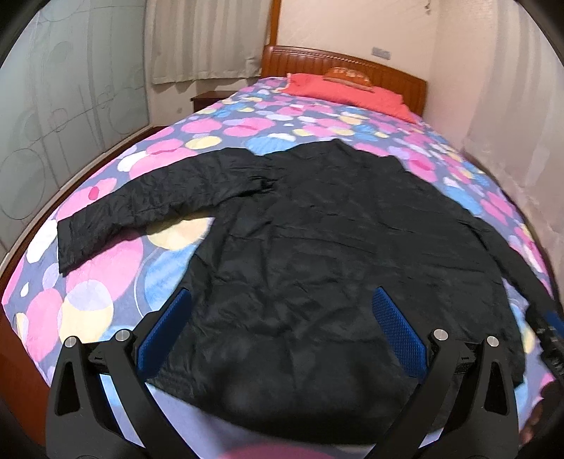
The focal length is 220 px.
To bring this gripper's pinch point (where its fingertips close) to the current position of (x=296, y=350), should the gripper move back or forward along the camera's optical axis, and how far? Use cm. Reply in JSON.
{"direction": "forward", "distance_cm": 4.8}

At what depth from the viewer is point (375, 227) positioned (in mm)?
314

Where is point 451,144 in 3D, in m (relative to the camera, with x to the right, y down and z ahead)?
(1.093, -0.537, 0.995)

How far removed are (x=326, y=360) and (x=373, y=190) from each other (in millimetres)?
329

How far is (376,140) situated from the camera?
0.665 m

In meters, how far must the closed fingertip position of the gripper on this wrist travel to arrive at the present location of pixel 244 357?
0.095

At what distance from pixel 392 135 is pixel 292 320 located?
866 mm

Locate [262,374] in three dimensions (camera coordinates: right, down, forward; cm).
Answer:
(-1.6, 12.7, 15.7)

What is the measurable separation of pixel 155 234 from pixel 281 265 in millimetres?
185

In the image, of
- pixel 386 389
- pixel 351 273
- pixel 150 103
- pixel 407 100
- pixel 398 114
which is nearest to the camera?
pixel 386 389

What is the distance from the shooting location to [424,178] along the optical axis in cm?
50.2

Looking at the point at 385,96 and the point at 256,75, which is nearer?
the point at 385,96

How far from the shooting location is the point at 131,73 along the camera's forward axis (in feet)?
4.386

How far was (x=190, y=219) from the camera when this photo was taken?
303 millimetres

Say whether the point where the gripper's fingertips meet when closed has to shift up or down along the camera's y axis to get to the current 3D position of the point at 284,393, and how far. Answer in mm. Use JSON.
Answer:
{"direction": "down", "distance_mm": 104}

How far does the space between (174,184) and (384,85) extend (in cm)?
182.4

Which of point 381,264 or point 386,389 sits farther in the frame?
point 381,264

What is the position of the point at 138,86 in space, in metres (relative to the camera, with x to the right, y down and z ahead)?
(-1.467, -1.455, 1.509)

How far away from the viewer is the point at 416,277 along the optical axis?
9.48 inches

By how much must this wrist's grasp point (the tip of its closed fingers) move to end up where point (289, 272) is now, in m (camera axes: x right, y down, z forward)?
(0.010, 0.013, 0.102)

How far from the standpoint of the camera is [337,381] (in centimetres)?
15.2

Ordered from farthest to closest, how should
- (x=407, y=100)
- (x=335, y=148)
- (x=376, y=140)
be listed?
1. (x=407, y=100)
2. (x=376, y=140)
3. (x=335, y=148)

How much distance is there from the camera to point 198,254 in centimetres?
23.4

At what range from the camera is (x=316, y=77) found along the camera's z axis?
1.249m

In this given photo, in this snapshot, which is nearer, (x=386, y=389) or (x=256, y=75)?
(x=386, y=389)

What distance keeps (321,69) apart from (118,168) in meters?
1.668

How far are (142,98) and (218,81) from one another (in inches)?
35.27
